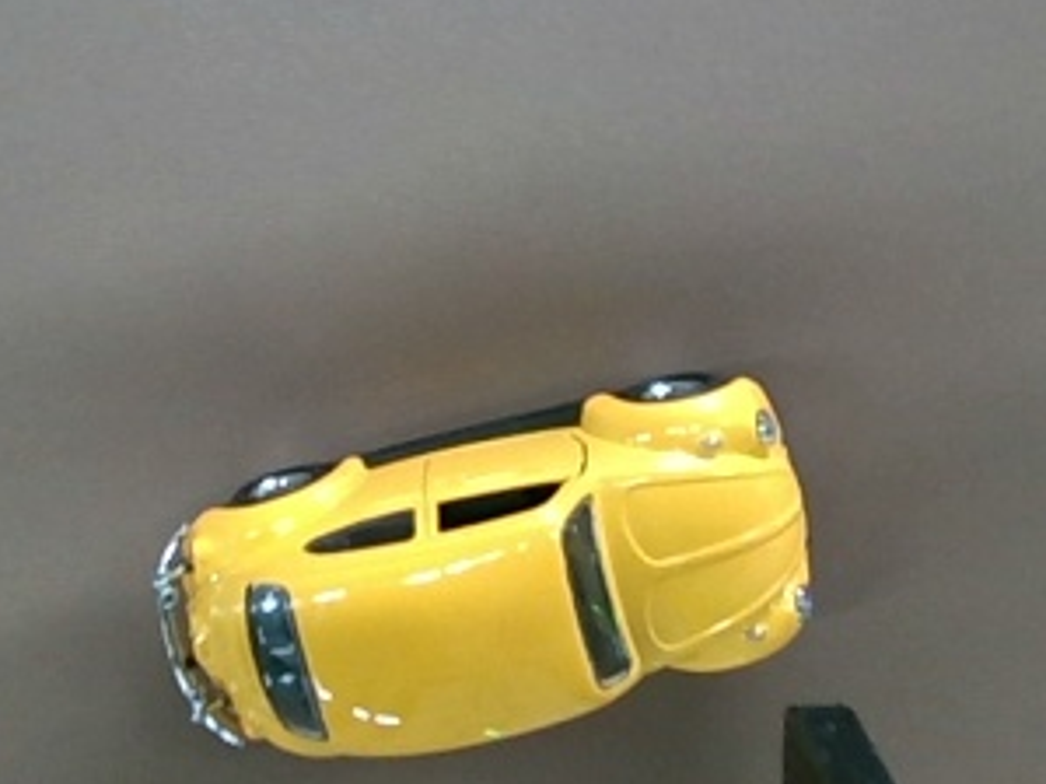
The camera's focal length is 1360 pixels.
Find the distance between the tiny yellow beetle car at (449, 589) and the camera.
Approx. 20.7 cm.
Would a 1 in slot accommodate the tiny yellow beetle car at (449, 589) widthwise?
No.
